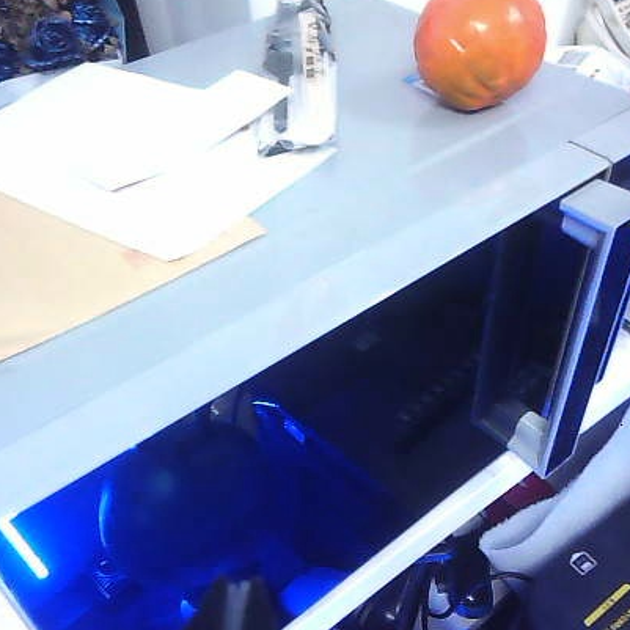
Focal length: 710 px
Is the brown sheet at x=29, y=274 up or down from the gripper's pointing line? down
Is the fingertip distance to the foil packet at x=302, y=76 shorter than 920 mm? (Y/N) Y
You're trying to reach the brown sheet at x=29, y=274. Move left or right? left
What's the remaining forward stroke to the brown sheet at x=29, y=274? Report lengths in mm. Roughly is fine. 245 mm
